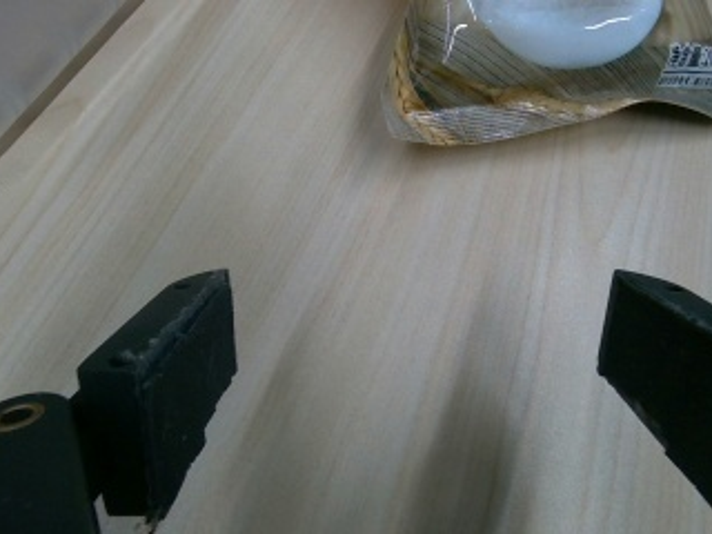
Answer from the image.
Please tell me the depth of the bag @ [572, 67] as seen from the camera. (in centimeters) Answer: About 15.2 centimeters
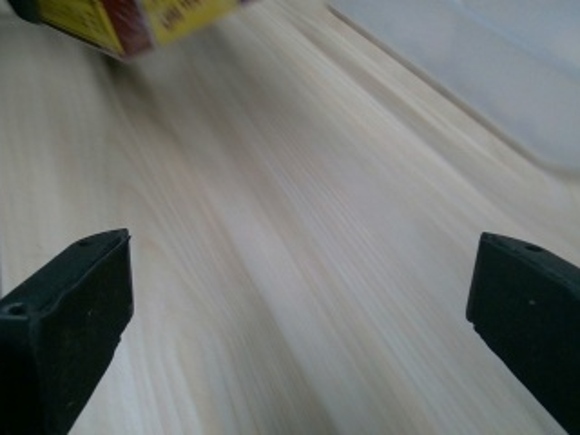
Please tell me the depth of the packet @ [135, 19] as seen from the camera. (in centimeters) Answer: About 12.8 centimeters
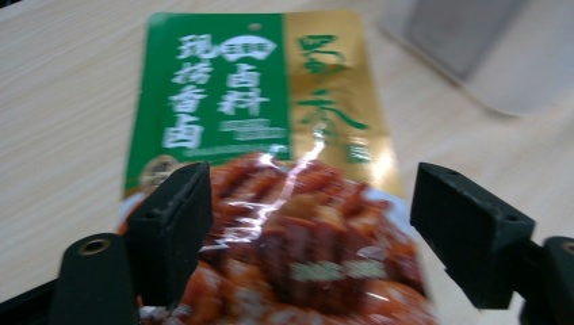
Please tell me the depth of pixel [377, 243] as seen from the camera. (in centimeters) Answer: About 14.9 centimeters
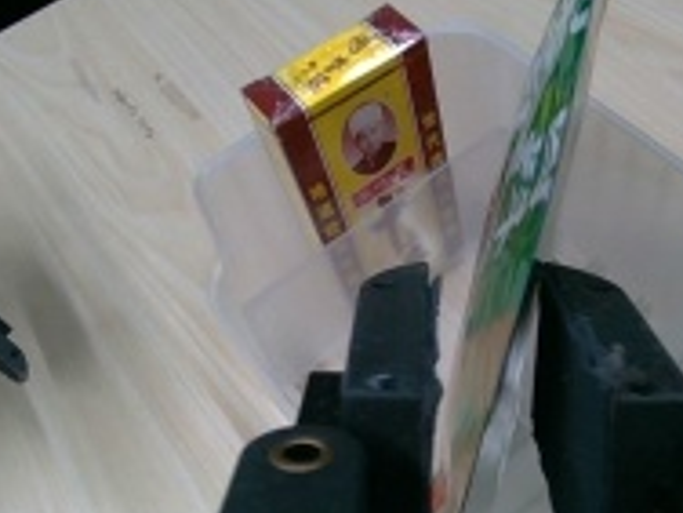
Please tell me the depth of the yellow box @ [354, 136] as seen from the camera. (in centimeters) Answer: About 26.4 centimeters
